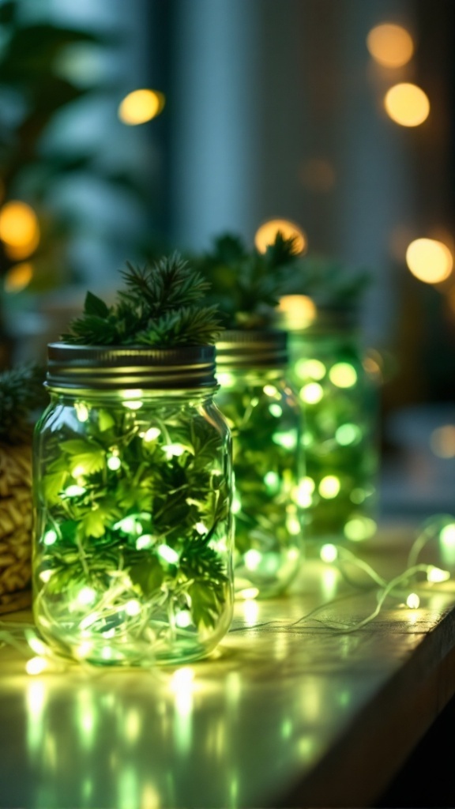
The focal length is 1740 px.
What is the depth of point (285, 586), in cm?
86.7
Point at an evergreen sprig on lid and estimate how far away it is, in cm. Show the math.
Location: (151, 310)
Endpoints: (62, 337), (216, 305)
Size in the image = √((216 − 62)² + (337 − 305)²) = 157 px
Real size ≈ 6.9 cm
Distance = focal length × real size / size in the image = 1740 × 6.9 / 157 = 76.5 cm
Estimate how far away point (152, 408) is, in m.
0.75
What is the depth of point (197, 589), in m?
0.74
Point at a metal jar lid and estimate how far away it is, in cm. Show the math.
Location: (129, 367)
Endpoints: (49, 367), (214, 367)
Size in the image = 214 − 49 = 165 px
Real size ≈ 7.0 cm
Distance = focal length × real size / size in the image = 1740 × 7.0 / 165 = 73.8 cm
